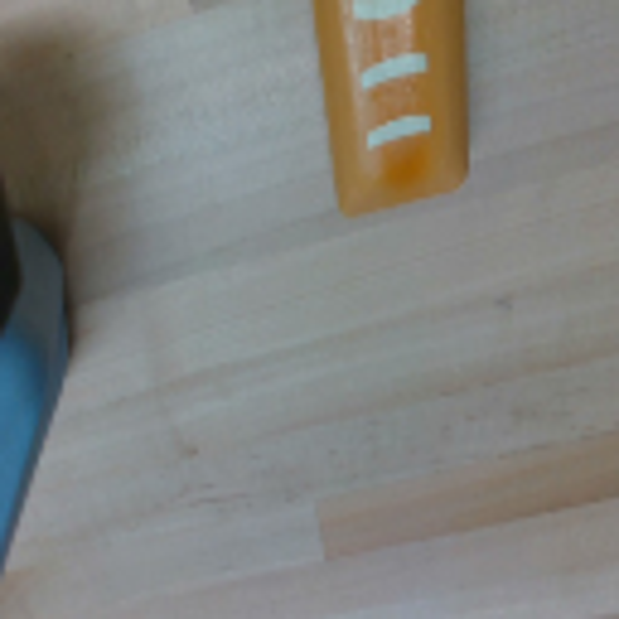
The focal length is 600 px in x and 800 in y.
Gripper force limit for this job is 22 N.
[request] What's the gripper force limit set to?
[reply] The gripper force limit is 22 N.
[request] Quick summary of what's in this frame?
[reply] A pale wood surface with the end of an orange item with whitish stripes at the top and part of a blue and dark object at the left edge.
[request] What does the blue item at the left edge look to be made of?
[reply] Probably plastic
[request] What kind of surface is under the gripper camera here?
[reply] It's a light wooden surface with visible grain and joined strips.
[request] How far is the point at (31, 152) from where the picture was taken? Roughly is fine. Spell it out.
[reply] two hundred twenty millimetres
[request] Distance of the point at (340, 311) relative to the spot near (394, 99)? Roughly is fine. Spell it out.
[reply] eighty-three millimetres
[request] distance from camera to the spot near (394, 99)? Roughly is fine. Spell it out.
[reply] one hundred eighty-seven millimetres
